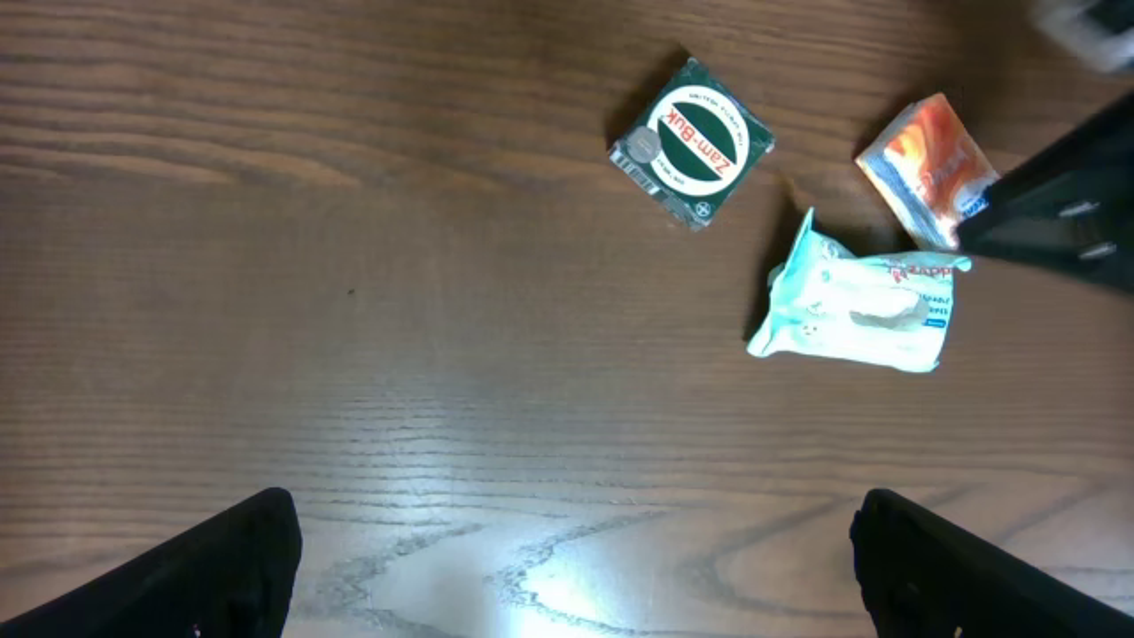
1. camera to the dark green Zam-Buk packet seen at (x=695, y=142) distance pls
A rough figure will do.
0.30 metres
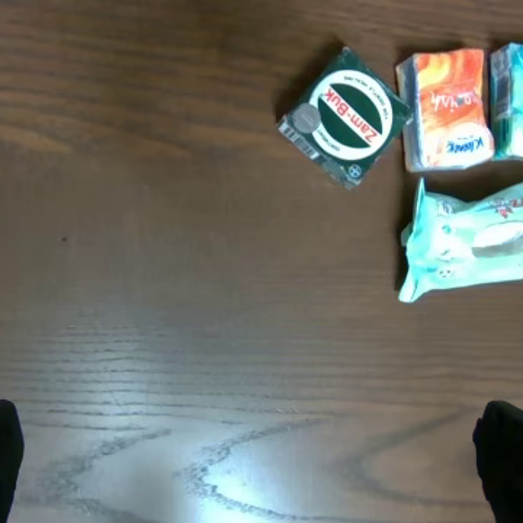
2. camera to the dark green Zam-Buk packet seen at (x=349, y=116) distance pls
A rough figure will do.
0.30 metres
